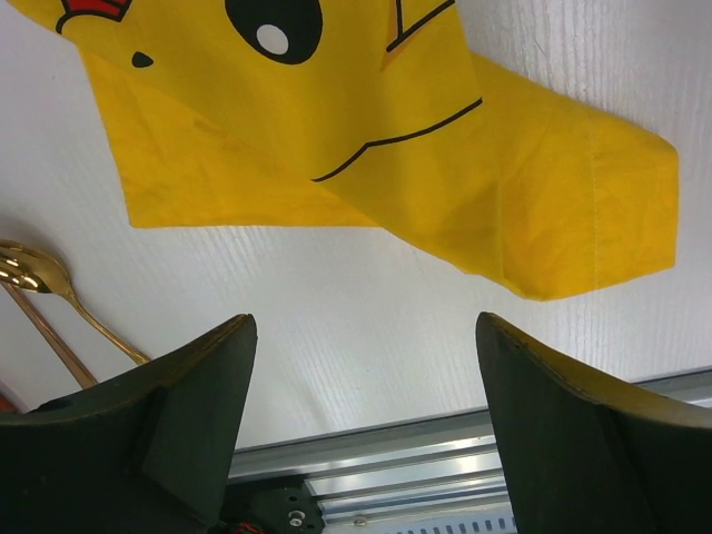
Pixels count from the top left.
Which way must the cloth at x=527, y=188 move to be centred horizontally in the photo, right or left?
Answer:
left
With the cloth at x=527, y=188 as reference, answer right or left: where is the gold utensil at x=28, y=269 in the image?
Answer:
left
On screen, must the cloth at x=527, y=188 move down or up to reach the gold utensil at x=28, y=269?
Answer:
down
